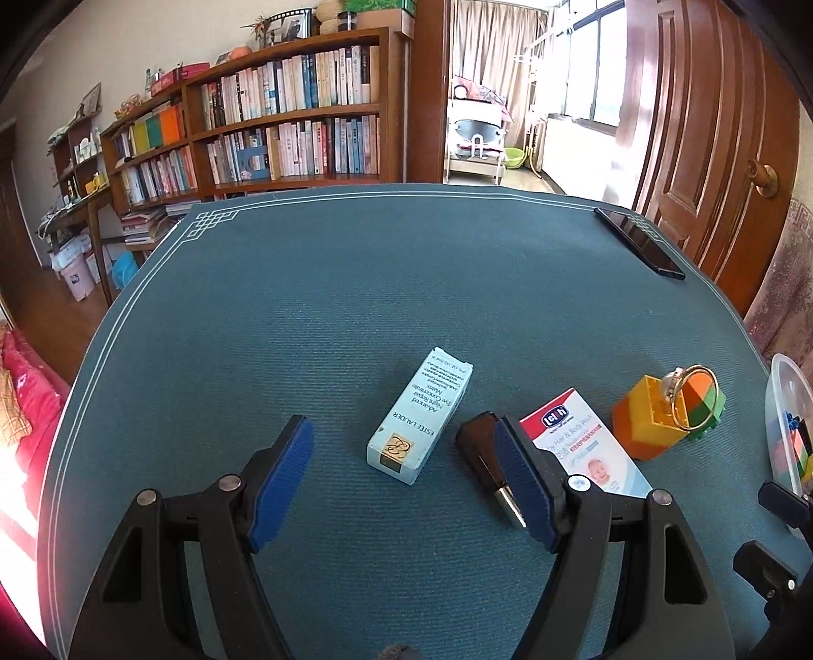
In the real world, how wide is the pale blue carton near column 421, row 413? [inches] 1.0
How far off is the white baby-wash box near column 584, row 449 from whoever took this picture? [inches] 4.8
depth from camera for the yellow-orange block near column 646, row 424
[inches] 4.6
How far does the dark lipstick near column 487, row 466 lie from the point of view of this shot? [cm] 12.8
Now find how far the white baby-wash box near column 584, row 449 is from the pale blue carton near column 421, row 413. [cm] 8.1
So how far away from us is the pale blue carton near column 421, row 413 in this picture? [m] 0.139
